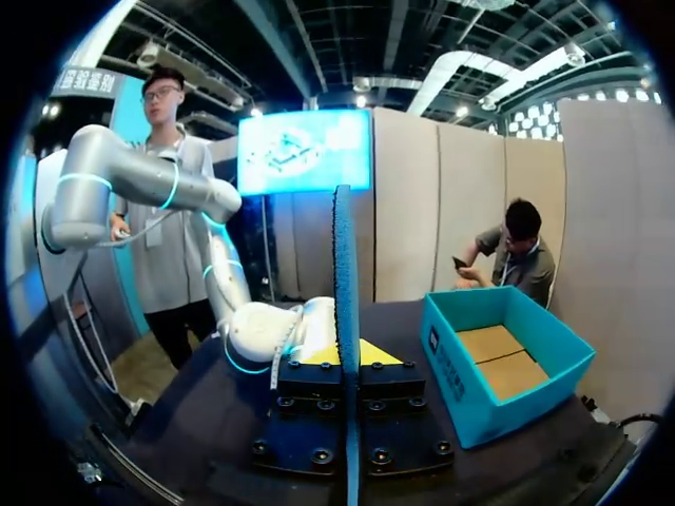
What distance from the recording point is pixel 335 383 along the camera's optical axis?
0.07 metres

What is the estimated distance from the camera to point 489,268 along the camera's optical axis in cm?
190.9

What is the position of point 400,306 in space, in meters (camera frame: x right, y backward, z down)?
(0.171, -0.769, 0.168)

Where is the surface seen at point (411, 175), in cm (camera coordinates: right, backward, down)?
(51.2, -177.1, -72.0)

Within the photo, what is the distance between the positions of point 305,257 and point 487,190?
1962mm

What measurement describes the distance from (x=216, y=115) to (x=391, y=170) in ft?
16.46

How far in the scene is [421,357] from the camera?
0.50 meters

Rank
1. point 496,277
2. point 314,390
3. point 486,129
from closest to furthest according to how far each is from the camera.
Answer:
1. point 314,390
2. point 496,277
3. point 486,129

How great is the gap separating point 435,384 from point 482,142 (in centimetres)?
221.0

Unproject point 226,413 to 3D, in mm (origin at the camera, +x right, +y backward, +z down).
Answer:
(-257, -316, 315)

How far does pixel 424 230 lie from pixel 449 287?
72.7cm

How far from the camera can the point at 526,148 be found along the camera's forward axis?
1.44 metres

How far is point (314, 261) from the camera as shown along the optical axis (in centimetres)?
215.8

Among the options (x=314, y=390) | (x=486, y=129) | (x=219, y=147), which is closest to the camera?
(x=314, y=390)

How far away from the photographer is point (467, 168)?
70.81 inches

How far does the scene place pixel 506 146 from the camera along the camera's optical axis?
1.67m

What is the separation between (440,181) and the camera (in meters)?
1.87

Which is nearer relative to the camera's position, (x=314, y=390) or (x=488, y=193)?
(x=314, y=390)

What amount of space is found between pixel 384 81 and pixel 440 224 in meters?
3.21

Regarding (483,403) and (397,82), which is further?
(397,82)

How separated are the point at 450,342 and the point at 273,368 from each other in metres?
0.32

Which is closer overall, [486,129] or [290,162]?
[290,162]

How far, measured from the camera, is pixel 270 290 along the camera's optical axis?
81.63 inches
